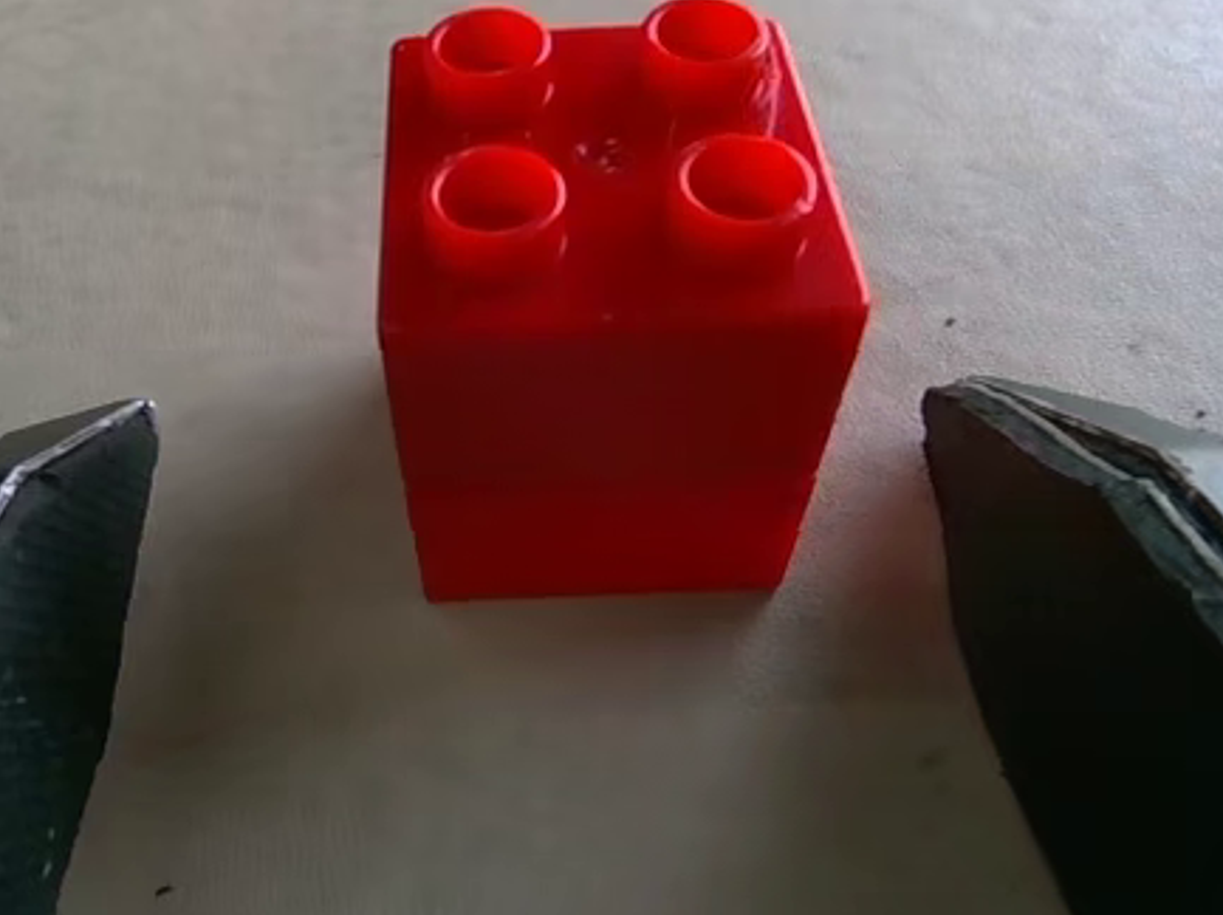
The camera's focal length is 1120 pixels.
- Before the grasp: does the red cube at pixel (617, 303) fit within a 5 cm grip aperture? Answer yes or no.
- Yes
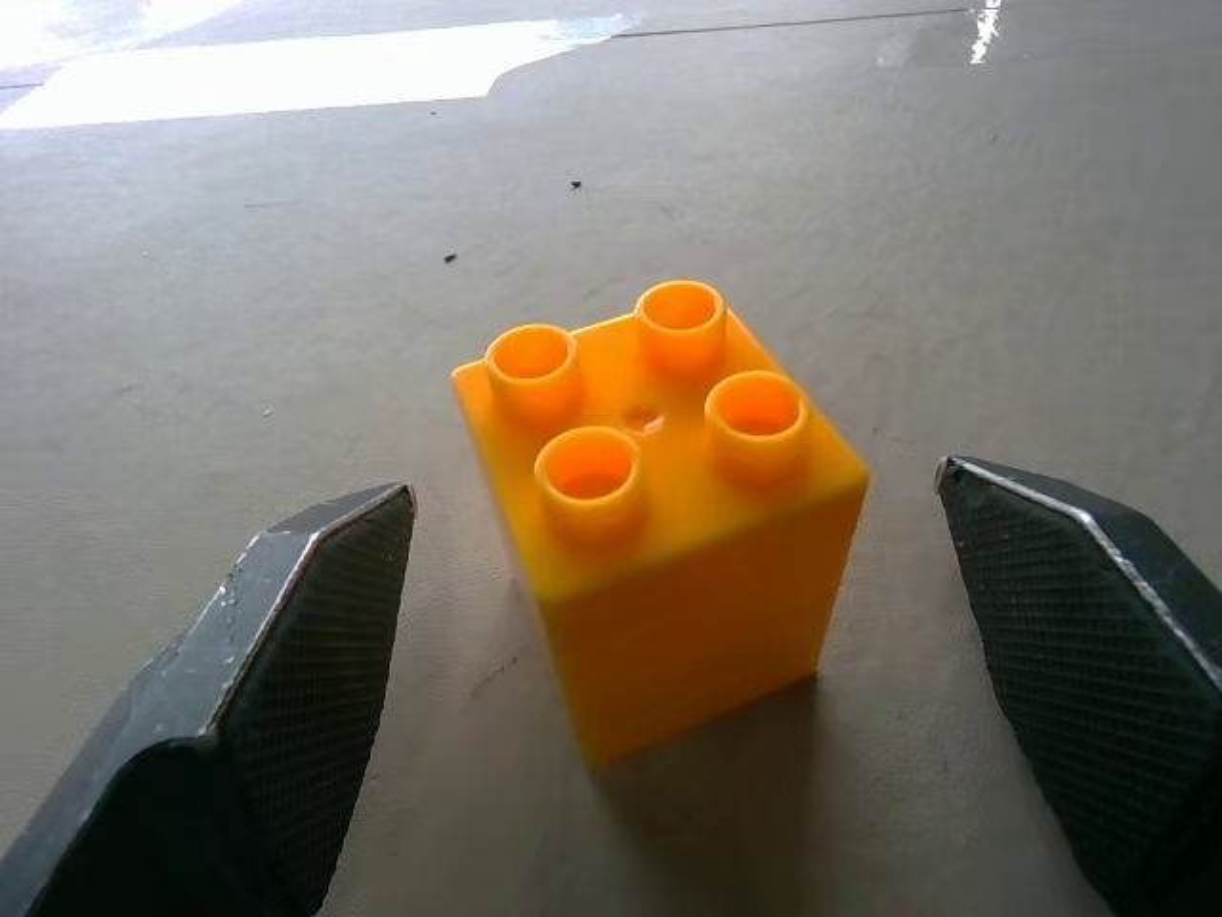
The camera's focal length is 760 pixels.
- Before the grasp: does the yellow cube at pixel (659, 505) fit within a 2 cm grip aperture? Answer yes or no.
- No
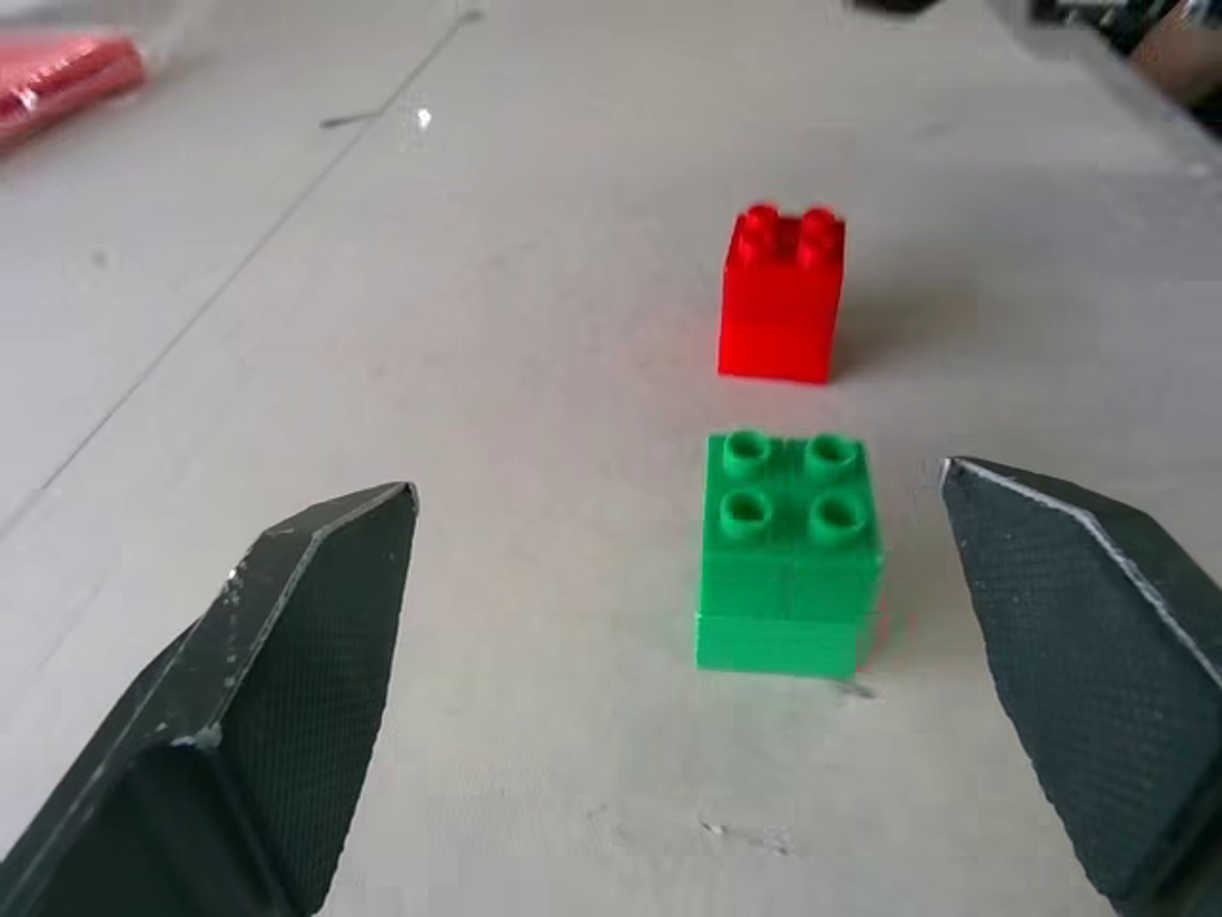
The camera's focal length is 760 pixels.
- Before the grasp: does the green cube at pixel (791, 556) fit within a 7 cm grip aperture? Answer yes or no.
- Yes
